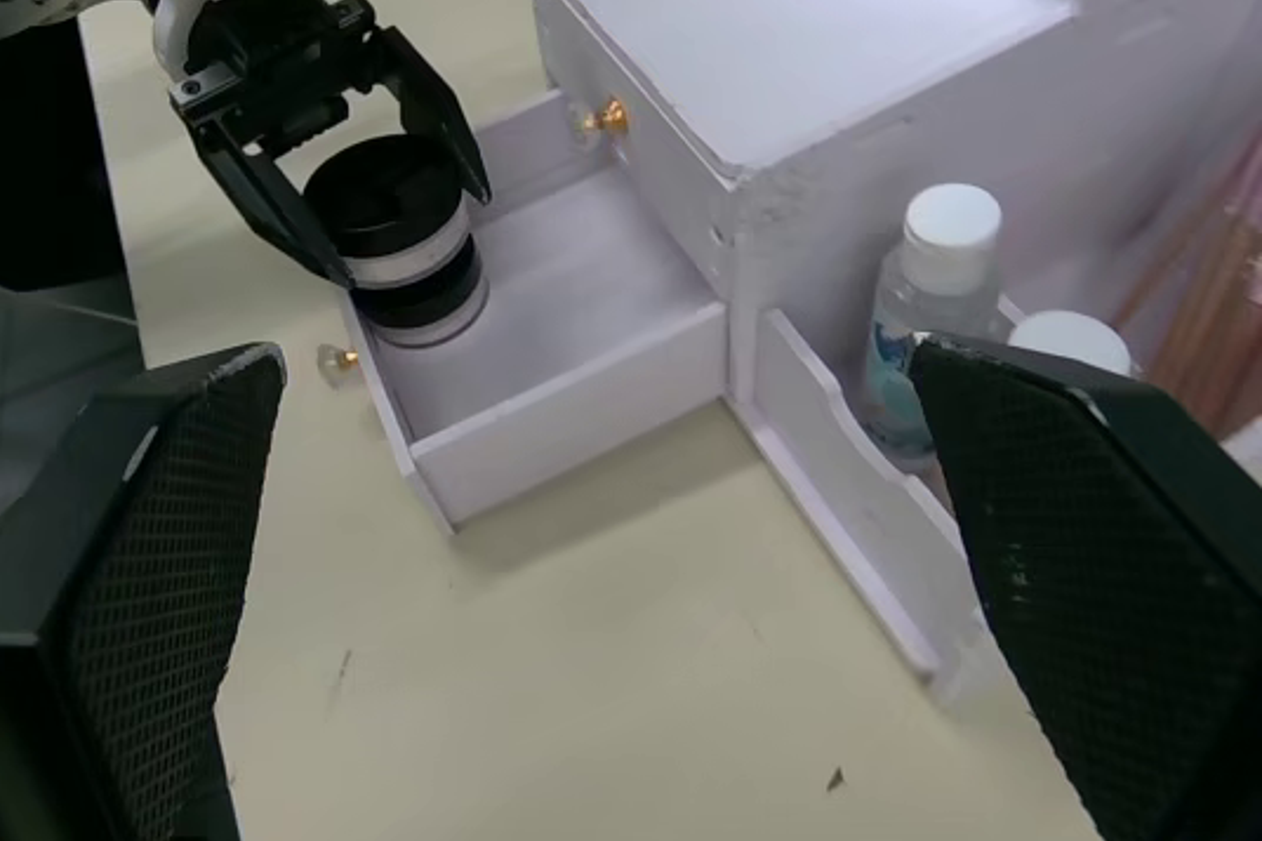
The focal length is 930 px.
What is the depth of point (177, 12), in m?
0.30
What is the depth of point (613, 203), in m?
0.40
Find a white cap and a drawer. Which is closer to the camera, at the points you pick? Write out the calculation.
White cap: pixel (950, 232), depth ≈ 23.3 cm
Drawer: pixel (469, 425), depth ≈ 29.3 cm
Compare the depths: 23.3 < 29.3
Answer: white cap
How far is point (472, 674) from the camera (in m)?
0.29
